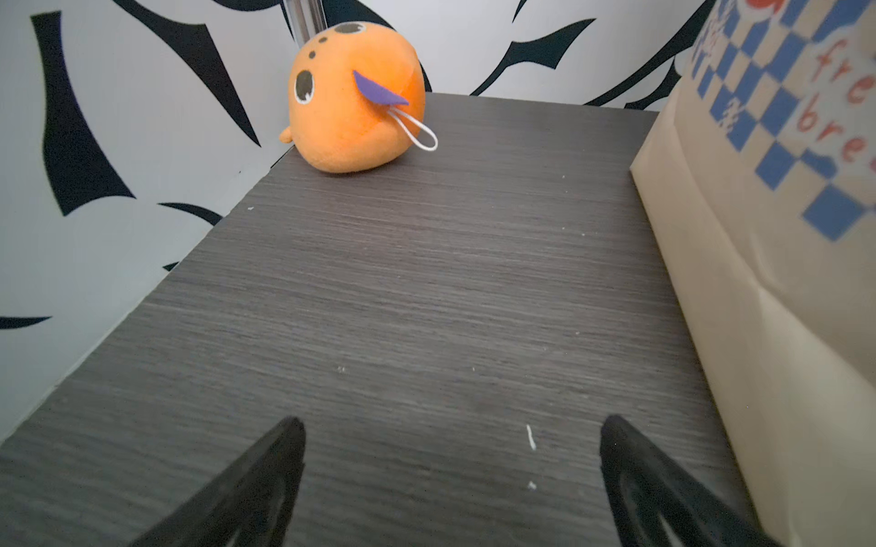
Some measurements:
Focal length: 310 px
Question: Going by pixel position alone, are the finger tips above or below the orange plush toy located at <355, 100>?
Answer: below

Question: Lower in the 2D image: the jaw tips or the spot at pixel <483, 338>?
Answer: the jaw tips

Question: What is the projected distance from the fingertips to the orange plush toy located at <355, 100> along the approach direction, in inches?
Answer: about 7in

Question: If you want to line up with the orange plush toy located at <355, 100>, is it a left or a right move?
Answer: left

